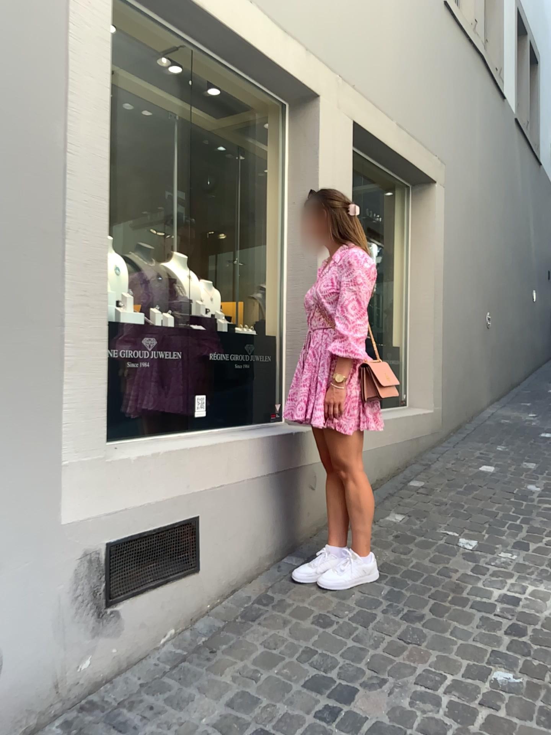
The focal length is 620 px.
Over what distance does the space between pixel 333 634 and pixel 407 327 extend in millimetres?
2844

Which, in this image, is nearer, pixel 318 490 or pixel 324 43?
pixel 318 490

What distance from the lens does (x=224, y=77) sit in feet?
10.0

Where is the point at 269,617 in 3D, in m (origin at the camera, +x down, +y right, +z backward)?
(0.99, -0.03, -2.43)

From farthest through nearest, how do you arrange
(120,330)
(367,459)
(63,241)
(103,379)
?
(367,459)
(120,330)
(103,379)
(63,241)

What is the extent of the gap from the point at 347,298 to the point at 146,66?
1.90m

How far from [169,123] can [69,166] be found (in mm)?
2647

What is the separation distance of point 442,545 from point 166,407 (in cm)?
149

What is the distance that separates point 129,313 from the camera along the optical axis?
2641mm

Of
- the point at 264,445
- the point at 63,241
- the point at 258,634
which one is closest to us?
the point at 63,241

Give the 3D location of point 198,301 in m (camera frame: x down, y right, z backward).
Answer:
(-0.33, -0.40, -3.15)

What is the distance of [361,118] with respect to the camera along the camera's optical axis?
3.53 meters

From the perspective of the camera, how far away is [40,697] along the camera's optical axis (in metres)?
1.84

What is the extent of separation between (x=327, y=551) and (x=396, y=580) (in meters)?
0.32

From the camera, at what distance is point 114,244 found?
3375mm

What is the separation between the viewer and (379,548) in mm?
2994

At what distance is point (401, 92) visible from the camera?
13.6 feet

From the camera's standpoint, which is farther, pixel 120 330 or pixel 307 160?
pixel 307 160

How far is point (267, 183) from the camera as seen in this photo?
11.1ft

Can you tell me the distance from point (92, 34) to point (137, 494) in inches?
60.5

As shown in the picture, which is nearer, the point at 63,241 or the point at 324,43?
the point at 63,241

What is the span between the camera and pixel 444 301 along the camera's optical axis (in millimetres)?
4809

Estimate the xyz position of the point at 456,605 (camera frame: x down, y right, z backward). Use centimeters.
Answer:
(96, 72, -247)
